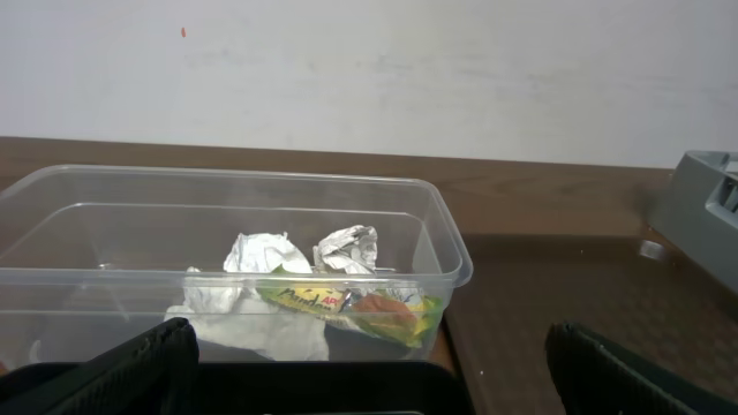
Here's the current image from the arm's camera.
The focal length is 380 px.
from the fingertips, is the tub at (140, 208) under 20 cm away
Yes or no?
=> no
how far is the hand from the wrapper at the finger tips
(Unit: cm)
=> roughly 14.3 cm
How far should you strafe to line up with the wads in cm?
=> left by 8.7 cm
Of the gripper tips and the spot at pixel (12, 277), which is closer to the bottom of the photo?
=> the gripper tips
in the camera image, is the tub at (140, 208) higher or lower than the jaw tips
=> higher
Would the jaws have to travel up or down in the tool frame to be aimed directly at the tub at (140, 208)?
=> down
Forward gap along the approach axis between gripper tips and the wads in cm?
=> roughly 19.3 cm
